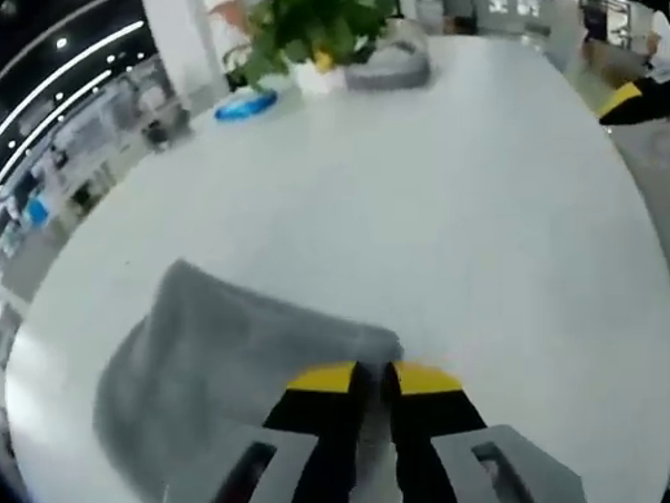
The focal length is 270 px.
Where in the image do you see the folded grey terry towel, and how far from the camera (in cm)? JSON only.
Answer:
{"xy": [223, 354], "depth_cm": 14.3}

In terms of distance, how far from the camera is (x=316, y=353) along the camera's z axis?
0.133 meters

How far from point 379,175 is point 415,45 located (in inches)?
15.78

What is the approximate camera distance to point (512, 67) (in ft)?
1.652

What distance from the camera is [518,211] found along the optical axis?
197 millimetres

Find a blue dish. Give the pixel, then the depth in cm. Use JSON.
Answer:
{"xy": [245, 105], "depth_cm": 58.8}

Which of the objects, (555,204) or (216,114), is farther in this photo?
(216,114)

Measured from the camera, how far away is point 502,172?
23.4 centimetres

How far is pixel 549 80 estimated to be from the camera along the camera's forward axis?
414 mm

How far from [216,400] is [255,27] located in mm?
650

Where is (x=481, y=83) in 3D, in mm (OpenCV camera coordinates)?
(289, -347, 428)

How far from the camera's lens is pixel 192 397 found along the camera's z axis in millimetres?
129

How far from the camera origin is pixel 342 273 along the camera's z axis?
206mm

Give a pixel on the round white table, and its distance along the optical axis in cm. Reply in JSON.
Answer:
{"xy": [462, 206], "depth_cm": 21.8}

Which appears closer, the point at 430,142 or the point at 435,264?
the point at 435,264

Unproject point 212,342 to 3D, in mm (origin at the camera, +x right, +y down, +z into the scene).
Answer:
(-74, 54, 148)

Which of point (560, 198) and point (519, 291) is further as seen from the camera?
point (560, 198)

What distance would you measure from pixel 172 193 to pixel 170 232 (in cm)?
12.9

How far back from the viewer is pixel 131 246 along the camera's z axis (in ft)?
1.124

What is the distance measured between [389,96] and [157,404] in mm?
537
